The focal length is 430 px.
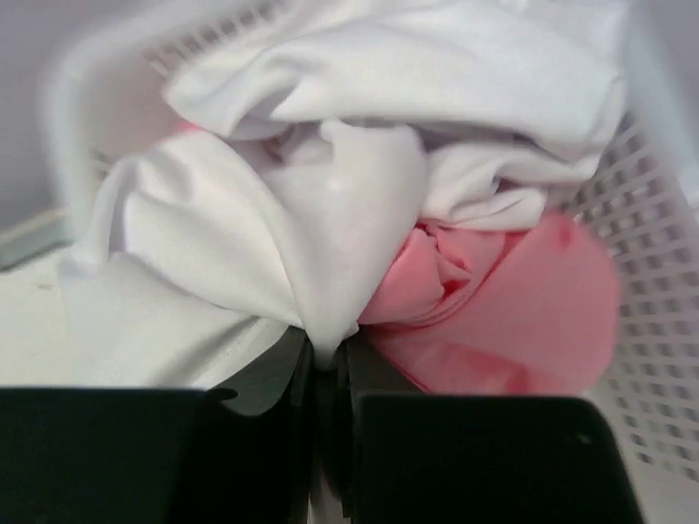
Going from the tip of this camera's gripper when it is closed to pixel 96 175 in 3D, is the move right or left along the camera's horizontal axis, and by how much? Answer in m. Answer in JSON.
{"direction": "left", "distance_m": 0.115}

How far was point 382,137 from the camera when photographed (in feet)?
0.43

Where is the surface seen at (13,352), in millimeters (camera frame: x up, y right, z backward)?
(-61, -244, -307)

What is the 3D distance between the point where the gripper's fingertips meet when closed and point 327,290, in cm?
3.9

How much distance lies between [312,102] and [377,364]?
8.6 centimetres

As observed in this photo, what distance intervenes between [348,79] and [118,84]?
13.9cm

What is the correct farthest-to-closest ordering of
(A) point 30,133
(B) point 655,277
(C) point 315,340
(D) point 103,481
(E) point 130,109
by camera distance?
(A) point 30,133, (E) point 130,109, (B) point 655,277, (C) point 315,340, (D) point 103,481

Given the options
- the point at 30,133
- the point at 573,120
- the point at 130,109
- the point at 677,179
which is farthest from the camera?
the point at 30,133

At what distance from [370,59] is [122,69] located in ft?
0.45

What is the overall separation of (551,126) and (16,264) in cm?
36.8

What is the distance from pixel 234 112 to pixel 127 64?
105 mm

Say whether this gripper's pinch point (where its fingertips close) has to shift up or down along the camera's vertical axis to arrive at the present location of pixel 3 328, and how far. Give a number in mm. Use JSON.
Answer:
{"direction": "down", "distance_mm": 27}

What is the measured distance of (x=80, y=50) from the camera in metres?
0.20

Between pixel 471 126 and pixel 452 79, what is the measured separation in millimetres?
16

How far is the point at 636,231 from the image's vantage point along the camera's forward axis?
195 mm

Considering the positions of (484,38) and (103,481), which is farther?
(484,38)

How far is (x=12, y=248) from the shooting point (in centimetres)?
32.4

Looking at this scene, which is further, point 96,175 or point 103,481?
point 96,175

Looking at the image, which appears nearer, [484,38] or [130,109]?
[484,38]

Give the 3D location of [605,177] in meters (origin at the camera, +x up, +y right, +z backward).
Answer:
(0.044, 0.123, -0.203)

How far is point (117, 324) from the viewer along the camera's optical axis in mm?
139

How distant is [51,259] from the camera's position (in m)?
0.31

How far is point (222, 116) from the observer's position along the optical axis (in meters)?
0.14

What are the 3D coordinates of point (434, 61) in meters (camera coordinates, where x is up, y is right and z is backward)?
(0.065, 0.027, -0.134)

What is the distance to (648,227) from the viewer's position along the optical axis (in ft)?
0.62

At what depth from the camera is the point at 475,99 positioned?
131 mm

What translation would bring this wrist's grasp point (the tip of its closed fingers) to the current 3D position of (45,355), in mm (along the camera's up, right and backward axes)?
(-46, -213, -155)
